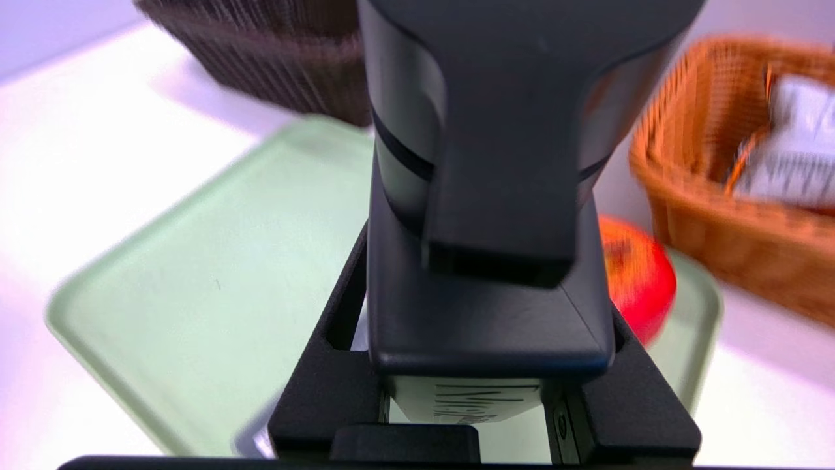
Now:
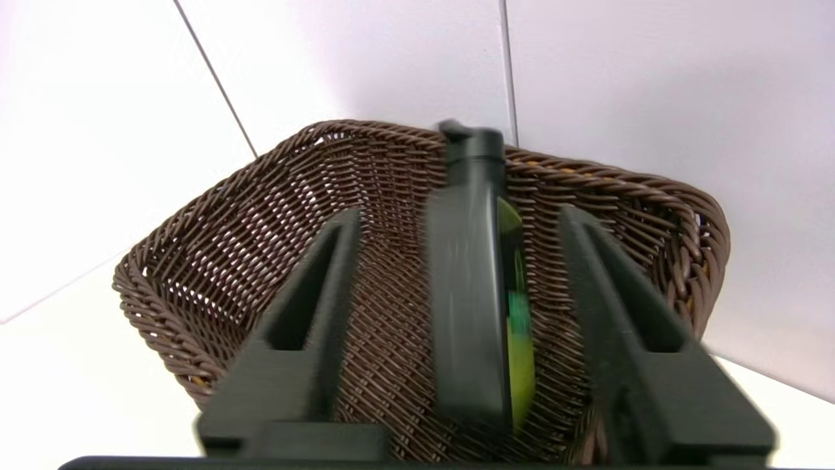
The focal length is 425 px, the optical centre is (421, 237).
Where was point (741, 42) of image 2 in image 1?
out of view
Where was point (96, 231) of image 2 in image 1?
[61, 27]
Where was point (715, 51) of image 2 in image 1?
out of view
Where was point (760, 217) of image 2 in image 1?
out of view
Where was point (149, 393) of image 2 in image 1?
[143, 111]
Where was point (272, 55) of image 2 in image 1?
out of view
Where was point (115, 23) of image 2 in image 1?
out of view
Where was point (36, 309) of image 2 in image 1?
[18, 82]
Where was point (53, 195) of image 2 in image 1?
out of view
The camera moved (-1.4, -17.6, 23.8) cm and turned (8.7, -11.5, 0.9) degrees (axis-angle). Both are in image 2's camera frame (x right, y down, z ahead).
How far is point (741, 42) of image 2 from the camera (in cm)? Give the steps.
In image 1: out of view, so can't triangulate
Depth by eye ~ 15.1 cm
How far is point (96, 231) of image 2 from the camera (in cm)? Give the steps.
In image 1: (61, 27)
Lens distortion: small
With the camera's turn undone = (61, 27) rotated by (-8.7, 11.5, -0.9) degrees = (200, 127)
Parallax in x = 200 - 96 = 104 px
Pixels from centre = 200 - 421 = -221 px
Depth = (focal length * move right - pixels from centre * move ahead) / parallax = (425 * (-1.4) - (-221) * 23.8) / 104 = (-595 - (-5259.8)) / 104 = 4664.8 / 104 = 44.9 cm
